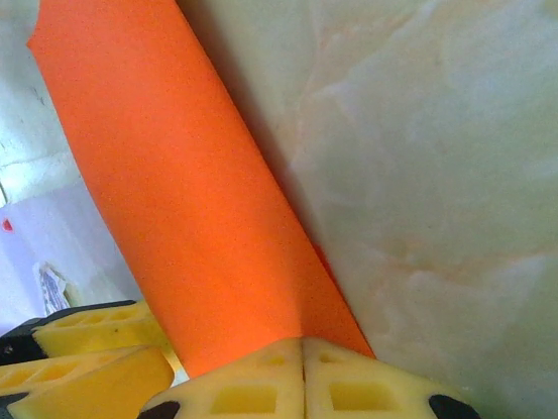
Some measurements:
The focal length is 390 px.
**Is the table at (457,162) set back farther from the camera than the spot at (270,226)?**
No

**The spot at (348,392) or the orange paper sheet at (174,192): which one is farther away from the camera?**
orange paper sheet at (174,192)

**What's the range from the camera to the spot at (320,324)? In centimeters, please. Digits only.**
8.3

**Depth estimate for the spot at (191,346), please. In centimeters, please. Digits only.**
13.7

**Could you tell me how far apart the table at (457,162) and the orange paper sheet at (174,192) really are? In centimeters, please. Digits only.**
7.5

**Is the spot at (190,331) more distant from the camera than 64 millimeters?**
Yes

